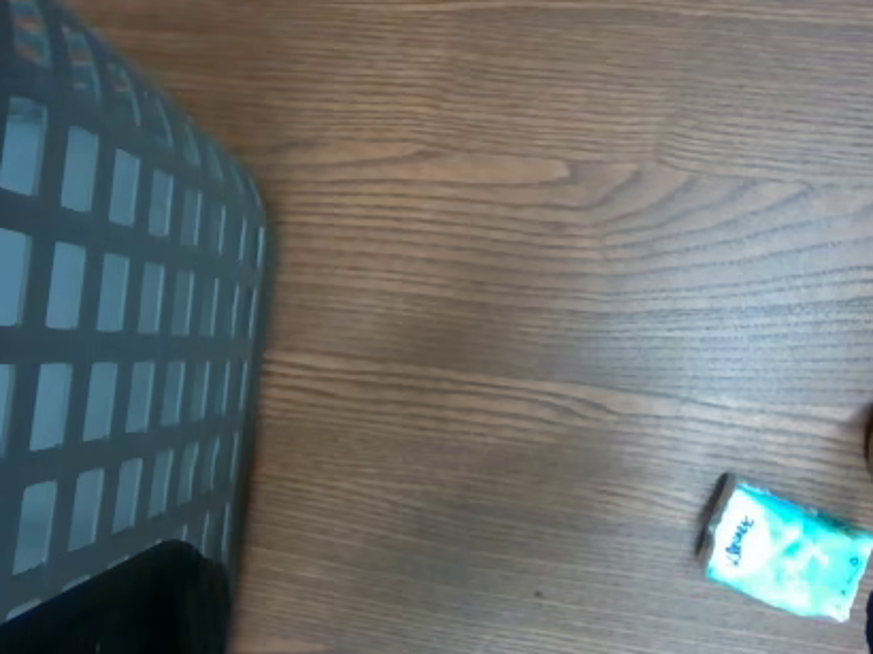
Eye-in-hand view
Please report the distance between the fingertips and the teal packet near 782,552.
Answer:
about 284 mm
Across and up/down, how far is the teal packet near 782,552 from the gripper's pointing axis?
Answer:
right 120 mm, then down 173 mm
